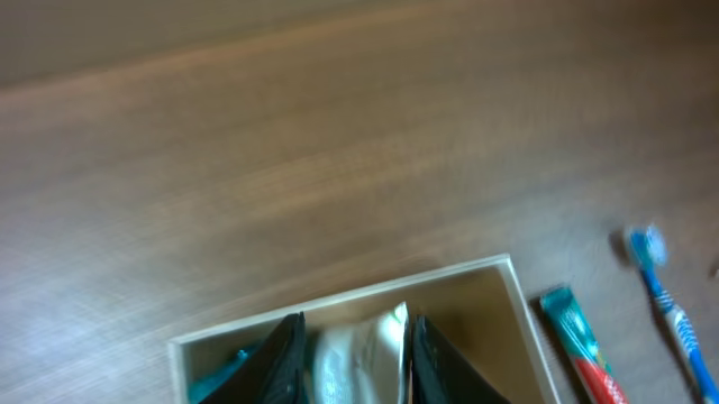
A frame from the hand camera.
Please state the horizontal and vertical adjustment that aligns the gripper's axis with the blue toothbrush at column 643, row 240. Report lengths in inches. 9.5 inches right, 3.6 inches down
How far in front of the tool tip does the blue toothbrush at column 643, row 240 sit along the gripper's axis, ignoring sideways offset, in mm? about 191 millimeters
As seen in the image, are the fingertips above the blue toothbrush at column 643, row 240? no
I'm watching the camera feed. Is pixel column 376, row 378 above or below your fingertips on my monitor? below
